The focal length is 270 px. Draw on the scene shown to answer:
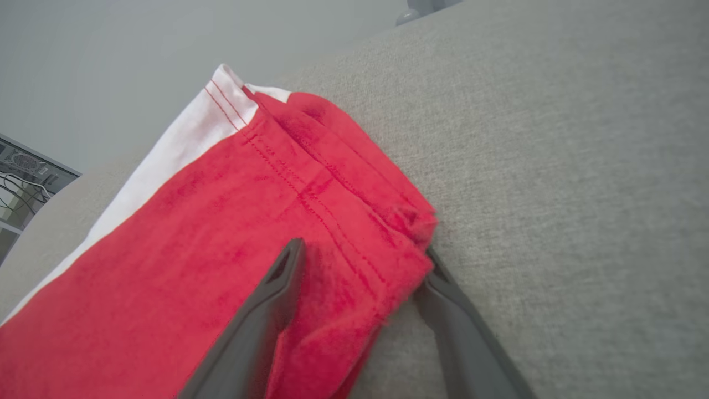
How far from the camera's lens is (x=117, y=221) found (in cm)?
13.7

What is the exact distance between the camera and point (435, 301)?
0.078m

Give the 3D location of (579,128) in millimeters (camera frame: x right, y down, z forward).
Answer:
(77, -31, 91)

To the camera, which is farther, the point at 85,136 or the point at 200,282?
the point at 85,136

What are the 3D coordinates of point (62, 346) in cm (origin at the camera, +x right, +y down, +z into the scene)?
(-13.7, 5.9, 12.1)

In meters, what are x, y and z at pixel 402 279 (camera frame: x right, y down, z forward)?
(0.015, 0.018, 0.084)

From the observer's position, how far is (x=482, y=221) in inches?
3.52

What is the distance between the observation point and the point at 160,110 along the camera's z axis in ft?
1.861

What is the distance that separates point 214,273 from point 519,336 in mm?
112

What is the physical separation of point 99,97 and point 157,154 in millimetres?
624

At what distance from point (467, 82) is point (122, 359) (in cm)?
19.2

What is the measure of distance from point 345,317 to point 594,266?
72 millimetres

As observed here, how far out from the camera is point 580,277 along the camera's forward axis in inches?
2.79

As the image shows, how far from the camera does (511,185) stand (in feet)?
0.299

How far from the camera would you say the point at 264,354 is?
0.223 ft

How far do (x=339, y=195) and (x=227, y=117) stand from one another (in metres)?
0.076

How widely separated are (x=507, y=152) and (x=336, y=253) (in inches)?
2.84

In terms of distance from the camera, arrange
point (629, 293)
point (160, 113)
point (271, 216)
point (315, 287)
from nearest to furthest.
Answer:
point (629, 293) → point (315, 287) → point (271, 216) → point (160, 113)

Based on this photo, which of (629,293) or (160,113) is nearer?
(629,293)

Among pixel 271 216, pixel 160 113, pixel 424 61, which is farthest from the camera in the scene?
pixel 160 113

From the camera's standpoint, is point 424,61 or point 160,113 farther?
point 160,113

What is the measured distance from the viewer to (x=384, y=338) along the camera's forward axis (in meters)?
0.086

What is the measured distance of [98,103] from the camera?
55.1 cm
